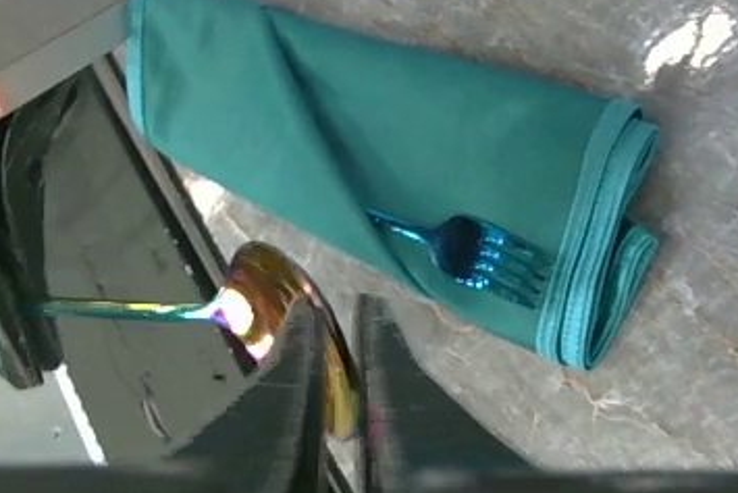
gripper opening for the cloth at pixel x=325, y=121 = 86 millimeters
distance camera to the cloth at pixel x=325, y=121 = 344 millimeters
